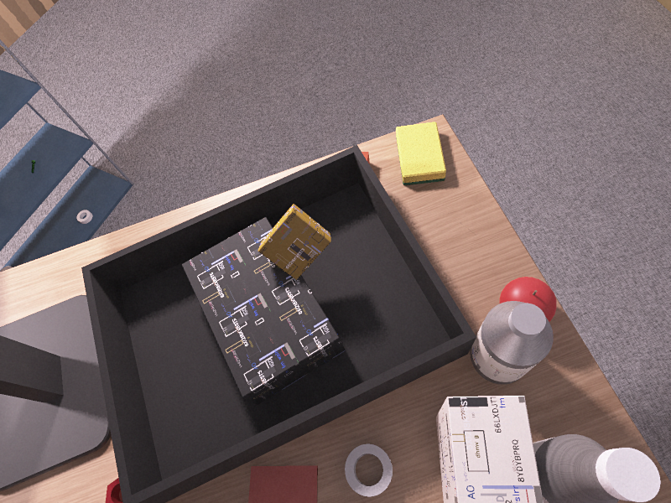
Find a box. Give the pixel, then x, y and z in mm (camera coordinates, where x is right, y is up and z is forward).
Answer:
[294, 242], at (-48, 10, 533)

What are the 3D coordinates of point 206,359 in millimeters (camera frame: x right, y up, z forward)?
(-167, -140, 584)

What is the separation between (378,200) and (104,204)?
168.5cm

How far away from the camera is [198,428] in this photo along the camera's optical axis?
0.546 metres

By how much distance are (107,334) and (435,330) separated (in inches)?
16.00

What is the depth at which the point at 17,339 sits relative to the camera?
0.627 metres

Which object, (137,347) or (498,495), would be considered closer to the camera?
(498,495)

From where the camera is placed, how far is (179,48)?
232.8 cm

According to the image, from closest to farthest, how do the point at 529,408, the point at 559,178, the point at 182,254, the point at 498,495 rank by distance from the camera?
the point at 498,495 < the point at 529,408 < the point at 182,254 < the point at 559,178

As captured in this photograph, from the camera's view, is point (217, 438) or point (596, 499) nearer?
point (596, 499)

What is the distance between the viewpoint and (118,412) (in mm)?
501

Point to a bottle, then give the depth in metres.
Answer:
[511, 342], 0.427 metres

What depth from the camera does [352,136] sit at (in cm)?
191.2

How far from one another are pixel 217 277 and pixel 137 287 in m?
0.157

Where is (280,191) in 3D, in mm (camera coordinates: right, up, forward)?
(-75, 82, 614)

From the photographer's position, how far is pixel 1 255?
6.183ft

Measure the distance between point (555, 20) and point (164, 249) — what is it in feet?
7.121

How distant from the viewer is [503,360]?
439 mm

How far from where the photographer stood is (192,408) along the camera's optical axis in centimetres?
55.8
